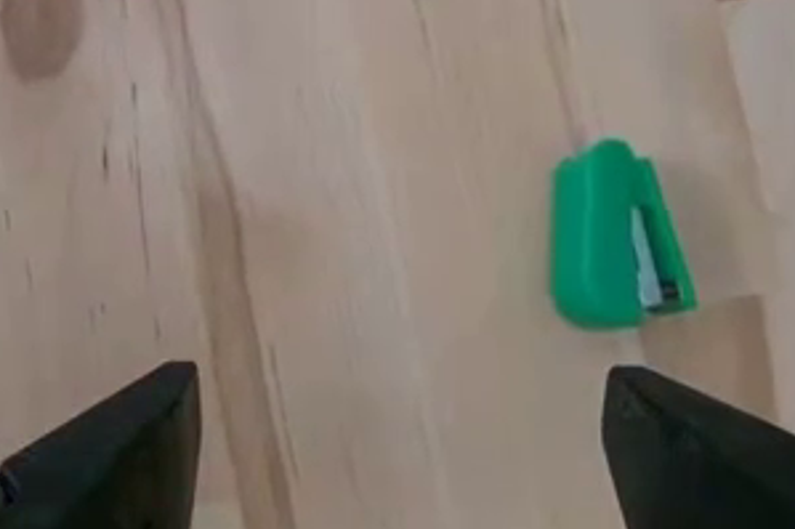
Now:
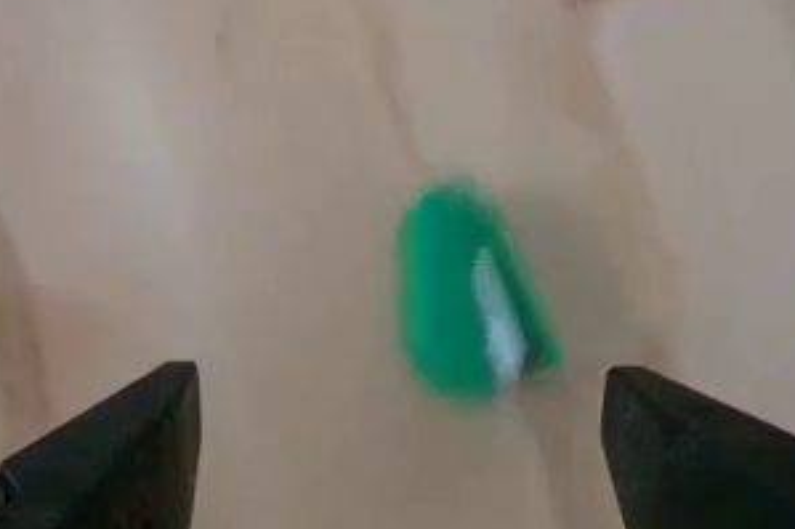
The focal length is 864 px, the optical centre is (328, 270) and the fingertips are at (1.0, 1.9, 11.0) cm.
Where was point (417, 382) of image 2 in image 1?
[556, 313]
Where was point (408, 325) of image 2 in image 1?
[558, 262]
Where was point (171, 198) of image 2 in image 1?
[365, 131]
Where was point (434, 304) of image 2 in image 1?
[592, 246]
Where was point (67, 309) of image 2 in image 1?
[269, 216]
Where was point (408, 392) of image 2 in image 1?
[551, 320]
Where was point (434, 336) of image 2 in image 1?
[591, 271]
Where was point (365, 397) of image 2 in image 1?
[514, 321]
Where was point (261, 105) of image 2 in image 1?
[448, 58]
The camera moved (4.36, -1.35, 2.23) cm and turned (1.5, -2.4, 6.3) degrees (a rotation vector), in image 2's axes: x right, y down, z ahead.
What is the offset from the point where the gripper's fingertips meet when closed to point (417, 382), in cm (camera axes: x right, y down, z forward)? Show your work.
Same point in image 1: (556, 313)
Lens distortion: small
Without the rotation = (556, 313) rotated by (-1.5, 2.4, -6.3) degrees = (600, 309)
Parallax in x = 600 − 417 = 183 px
Pixels from centre = 600 − 328 = 272 px
Depth = (focal length × move right − pixels from centre × move ahead) ÷ parallax = (864 × 4.36 − 272 × 2.23) ÷ 183 = (3767.04 − 606.56) ÷ 183 = 3160.48 ÷ 183 = 17.3 cm
Right of the camera = (x − centre x) × depth ÷ focal length = (417 − 328) × 17.3 ÷ 864 = 1.8 cm
Down from the camera = (y − centre y) × depth ÷ focal length = (382 − 270) × 17.3 ÷ 864 = 2.2 cm
Offset = (right, down, depth) − fingertips = (1.8, 2.2, 17.3) − (1.0, 1.9, 11.0) = (0.8, 0.3, 6.3) cm
Between the fingers? no
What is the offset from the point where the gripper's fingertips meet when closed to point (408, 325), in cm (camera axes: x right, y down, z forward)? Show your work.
Same point in image 1: (558, 262)
Lens distortion: small
Without the rotation = (558, 262) rotated by (-1.5, 2.4, -6.3) degrees = (596, 257)
Parallax in x = 596 − 408 = 188 px
Pixels from centre = 596 − 328 = 268 px
Depth = (focal length × move right − pixels from centre × move ahead) ÷ parallax = (864 × 4.36 − 268 × 2.23) ÷ 188 = (3767.04 − 597.64) ÷ 188 = 3169.4 ÷ 188 = 16.9 cm
Right of the camera = (x − centre x) × depth ÷ focal length = (408 − 328) × 16.9 ÷ 864 = 1.6 cm
Down from the camera = (y − centre y) × depth ÷ focal length = (325 − 270) × 16.9 ÷ 864 = 1.1 cm
Offset = (right, down, depth) − fingertips = (1.6, 1.1, 16.9) − (1.0, 1.9, 11.0) = (0.6, -0.8, 5.9) cm
Between the fingers? no
